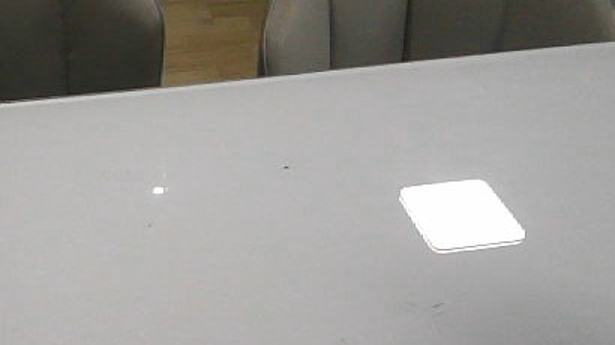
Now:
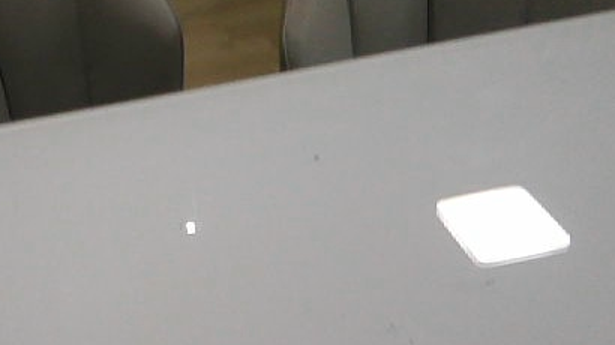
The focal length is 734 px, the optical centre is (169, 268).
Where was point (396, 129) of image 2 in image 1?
[364, 145]
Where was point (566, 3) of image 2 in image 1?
[536, 28]
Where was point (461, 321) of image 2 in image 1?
[407, 342]
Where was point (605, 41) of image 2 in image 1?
[568, 72]
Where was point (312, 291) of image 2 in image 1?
[271, 302]
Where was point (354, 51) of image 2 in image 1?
[331, 56]
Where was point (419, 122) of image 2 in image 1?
[386, 139]
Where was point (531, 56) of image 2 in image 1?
[498, 81]
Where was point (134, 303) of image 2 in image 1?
[99, 301]
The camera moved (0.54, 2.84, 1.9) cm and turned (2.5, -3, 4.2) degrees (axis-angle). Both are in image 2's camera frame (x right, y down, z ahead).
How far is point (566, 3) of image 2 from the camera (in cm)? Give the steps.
Same point in image 1: (536, 28)
Lens distortion: small
Without the rotation = (536, 28) rotated by (-2.5, 3, -4.2) degrees = (562, 29)
Disparity in y = 29 - 3 = 26 px
Pixels from centre = 29 - 268 = -239 px
Depth = (focal length × move down - pixels from centre × move ahead) / disparity = (734 × 2.84 - (-239) × 1.9) / 26 = (2084.56 - (-454.1)) / 26 = 2538.66 / 26 = 97.6 cm
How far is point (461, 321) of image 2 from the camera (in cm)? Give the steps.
Same point in image 1: (407, 342)
Lens distortion: small
Without the rotation = (407, 342) rotated by (-2.5, 3, -4.2) degrees = (458, 357)
Disparity in y = 357 - 321 = 36 px
Pixels from centre = 357 - 268 = 89 px
Depth = (focal length × move down - pixels from centre × move ahead) / disparity = (734 × 2.84 - 89 × 1.9) / 36 = (2084.56 - 169.1) / 36 = 1915.46 / 36 = 53.2 cm
